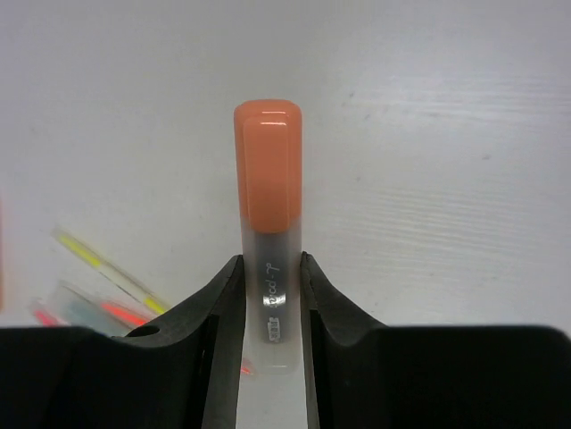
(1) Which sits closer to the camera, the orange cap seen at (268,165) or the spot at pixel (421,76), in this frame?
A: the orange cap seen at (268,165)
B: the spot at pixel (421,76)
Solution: A: the orange cap seen at (268,165)
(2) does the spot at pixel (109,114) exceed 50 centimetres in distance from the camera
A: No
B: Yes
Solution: A: No
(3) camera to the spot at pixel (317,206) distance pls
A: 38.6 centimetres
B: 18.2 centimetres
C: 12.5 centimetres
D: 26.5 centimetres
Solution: D: 26.5 centimetres
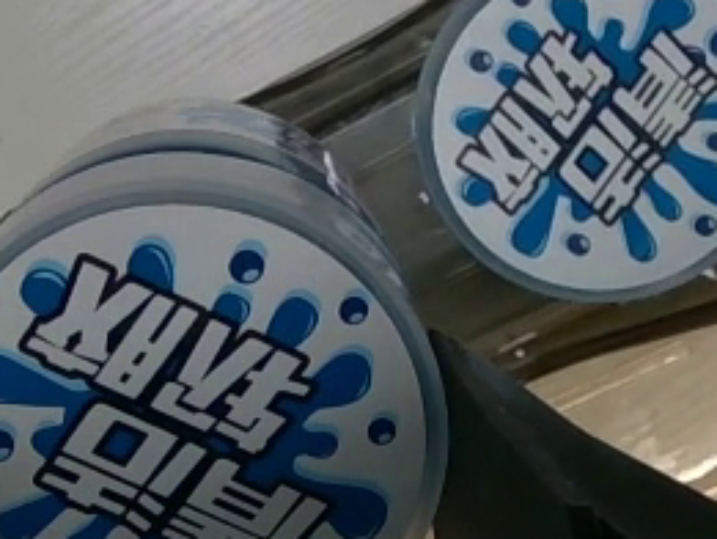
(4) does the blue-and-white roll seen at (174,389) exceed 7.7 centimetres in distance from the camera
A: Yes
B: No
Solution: A: Yes
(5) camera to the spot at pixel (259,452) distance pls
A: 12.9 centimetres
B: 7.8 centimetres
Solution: A: 12.9 centimetres
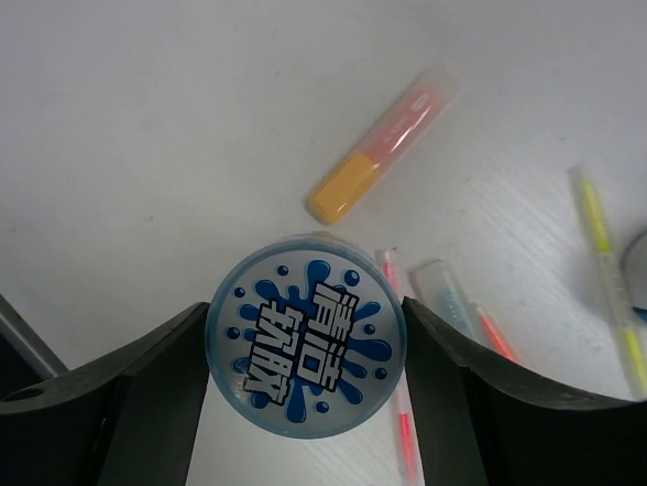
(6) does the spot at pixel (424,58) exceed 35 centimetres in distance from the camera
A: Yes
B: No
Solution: B: No
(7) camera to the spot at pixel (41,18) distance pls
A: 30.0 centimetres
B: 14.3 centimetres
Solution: A: 30.0 centimetres
